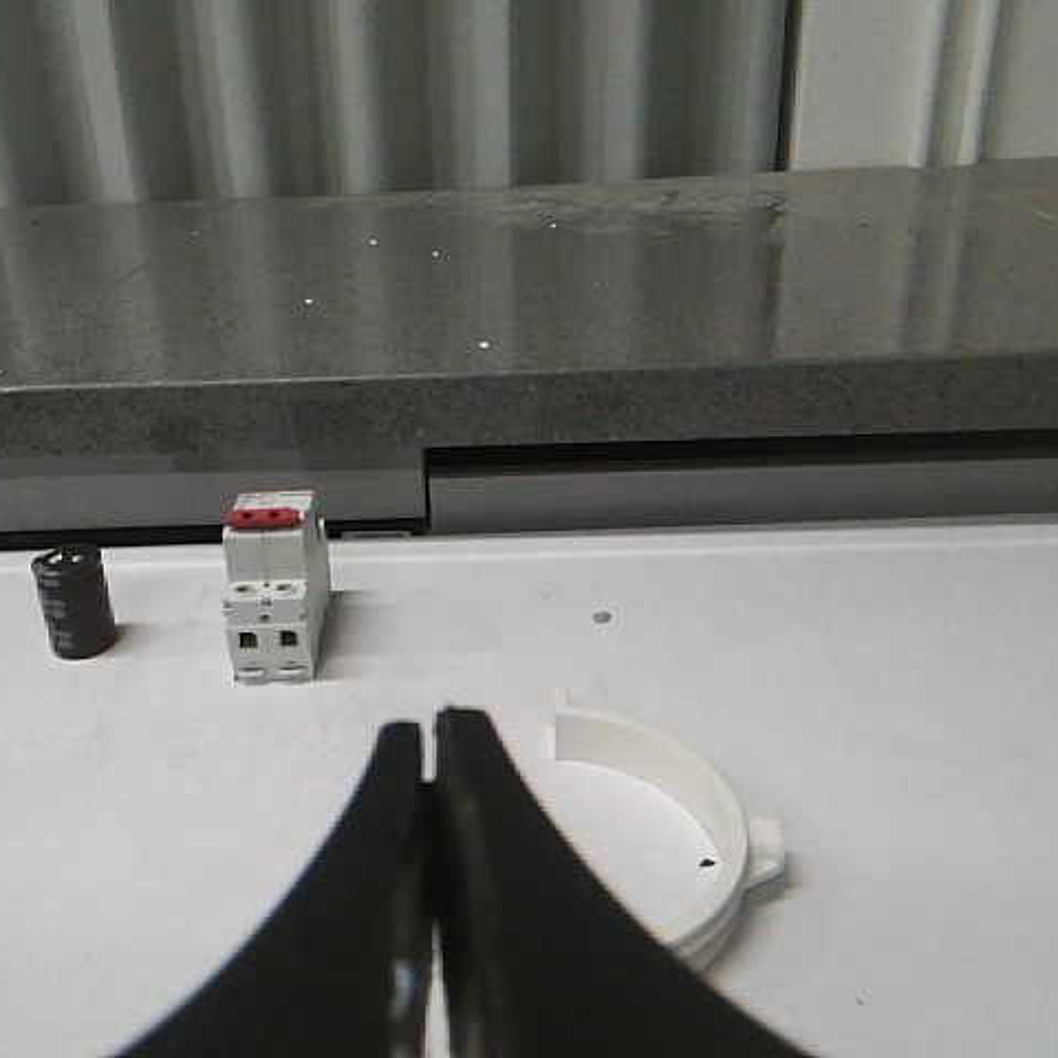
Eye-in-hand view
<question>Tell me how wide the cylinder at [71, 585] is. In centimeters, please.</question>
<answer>3 centimeters</answer>
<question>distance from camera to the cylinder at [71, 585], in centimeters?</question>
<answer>49 centimeters</answer>
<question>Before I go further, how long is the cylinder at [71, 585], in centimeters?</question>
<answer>5 centimeters</answer>
